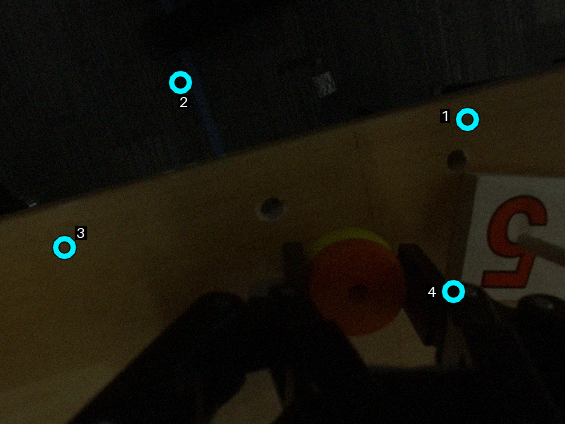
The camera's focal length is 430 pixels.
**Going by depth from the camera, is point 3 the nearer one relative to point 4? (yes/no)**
No

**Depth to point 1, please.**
Estimated at 178 mm.

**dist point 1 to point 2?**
Roughly 887 mm in a straight line.

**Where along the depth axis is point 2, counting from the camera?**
I'd say 972 mm.

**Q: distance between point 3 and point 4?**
It's about 140 mm.

